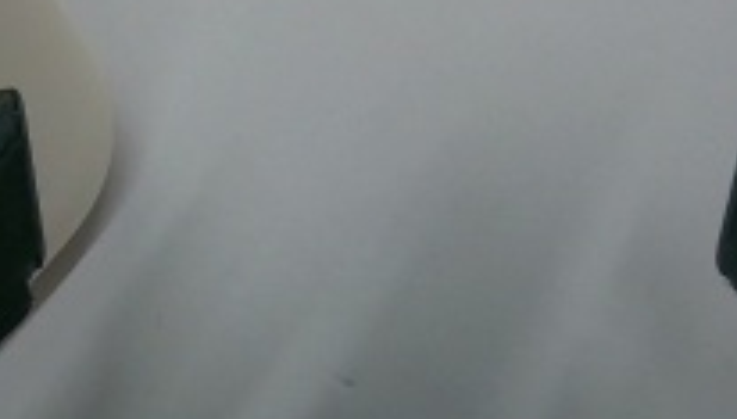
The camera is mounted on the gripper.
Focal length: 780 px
Operator: Is the spot at <44, 188> more in the foreground than the spot at <341, 51>?
Robot: Yep
Operator: Is the spot at <345, 306> more in the foreground than the spot at <266, 73>?
Robot: Yep
Operator: How far is the spot at <323, 59> from where the picture was taken, in cm? Number only.
Robot: 17.2
Operator: Tell me how far into the scene the spot at <567, 98> sits, measured from the camera. (in cm) Number only.
Robot: 15.2
Operator: From this vantage point, how far off is the spot at <677, 5>, in cm? Number only.
Robot: 15.9
